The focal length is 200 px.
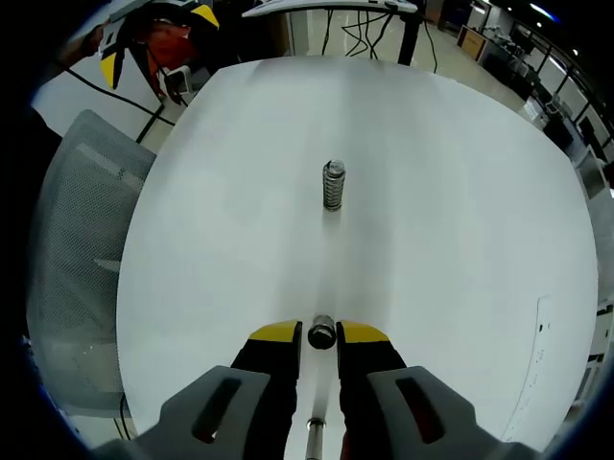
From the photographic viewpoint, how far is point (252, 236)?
17.7cm

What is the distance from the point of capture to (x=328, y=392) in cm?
13.2

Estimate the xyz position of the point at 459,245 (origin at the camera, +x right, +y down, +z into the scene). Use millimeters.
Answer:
(143, 11, 165)

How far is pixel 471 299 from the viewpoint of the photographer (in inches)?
5.83

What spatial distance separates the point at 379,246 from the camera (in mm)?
169

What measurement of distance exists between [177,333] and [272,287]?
115mm

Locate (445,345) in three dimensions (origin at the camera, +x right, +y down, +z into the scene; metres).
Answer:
(0.119, 0.102, 0.137)

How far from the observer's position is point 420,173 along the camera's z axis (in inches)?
7.51

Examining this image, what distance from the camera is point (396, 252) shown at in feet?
0.547

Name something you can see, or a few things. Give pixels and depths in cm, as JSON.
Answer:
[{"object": "small grey metal pin", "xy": [319, 332], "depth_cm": 10.3}]

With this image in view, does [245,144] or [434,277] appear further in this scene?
[245,144]

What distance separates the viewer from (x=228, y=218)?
183 mm

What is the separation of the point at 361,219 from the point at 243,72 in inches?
14.38

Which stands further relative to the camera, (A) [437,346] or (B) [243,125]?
(B) [243,125]

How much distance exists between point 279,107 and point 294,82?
0.236ft

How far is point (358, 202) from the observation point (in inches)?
7.19

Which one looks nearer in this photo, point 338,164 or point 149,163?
point 338,164

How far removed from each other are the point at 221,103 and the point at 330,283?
0.306 meters
